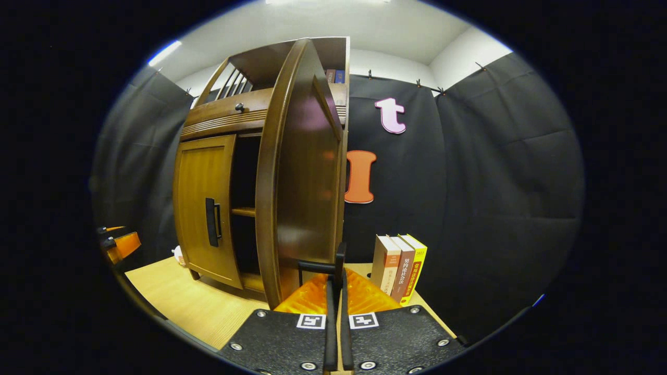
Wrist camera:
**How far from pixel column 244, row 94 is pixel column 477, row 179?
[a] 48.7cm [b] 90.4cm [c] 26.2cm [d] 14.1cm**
[b]

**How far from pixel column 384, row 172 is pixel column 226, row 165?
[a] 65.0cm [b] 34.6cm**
[a]

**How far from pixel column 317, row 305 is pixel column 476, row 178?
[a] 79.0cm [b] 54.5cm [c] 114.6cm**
[a]

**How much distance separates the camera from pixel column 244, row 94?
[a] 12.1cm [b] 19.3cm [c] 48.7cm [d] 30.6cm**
[d]

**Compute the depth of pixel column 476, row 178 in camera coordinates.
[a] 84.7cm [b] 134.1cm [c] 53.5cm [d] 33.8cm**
[c]

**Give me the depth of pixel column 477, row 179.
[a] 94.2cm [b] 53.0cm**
[b]

